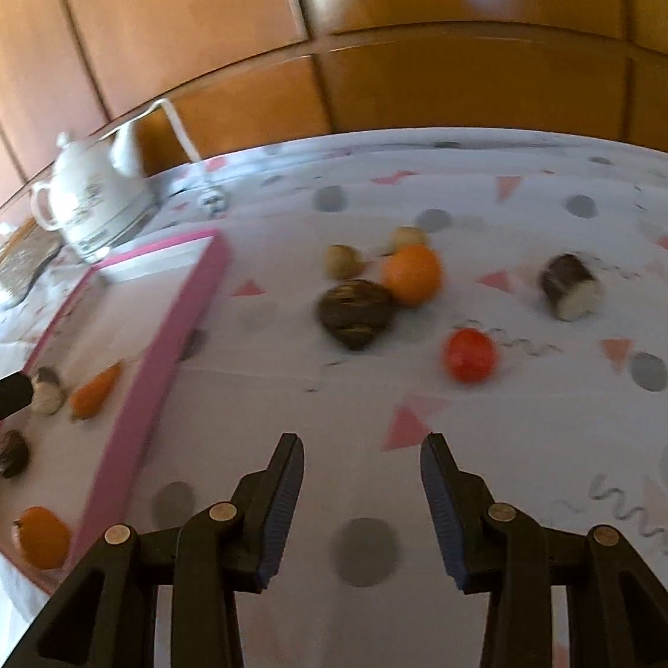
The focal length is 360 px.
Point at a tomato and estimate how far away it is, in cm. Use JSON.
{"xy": [469, 355], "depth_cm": 17.5}
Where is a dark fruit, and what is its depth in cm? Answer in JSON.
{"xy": [357, 310], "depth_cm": 20.3}
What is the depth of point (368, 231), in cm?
29.0
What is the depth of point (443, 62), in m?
0.318
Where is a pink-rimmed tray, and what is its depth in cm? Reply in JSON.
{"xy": [137, 305], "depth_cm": 28.4}
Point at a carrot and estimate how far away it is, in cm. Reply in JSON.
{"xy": [88, 401], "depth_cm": 20.1}
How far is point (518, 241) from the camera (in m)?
0.254
